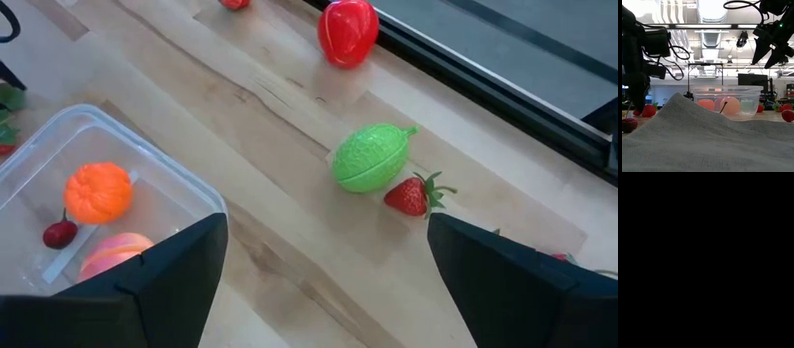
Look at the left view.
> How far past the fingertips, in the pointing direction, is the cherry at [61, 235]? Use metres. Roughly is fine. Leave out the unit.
0.13
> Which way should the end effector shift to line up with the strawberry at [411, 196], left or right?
right
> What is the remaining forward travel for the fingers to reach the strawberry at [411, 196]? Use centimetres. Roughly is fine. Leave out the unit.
13
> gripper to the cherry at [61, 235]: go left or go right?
left
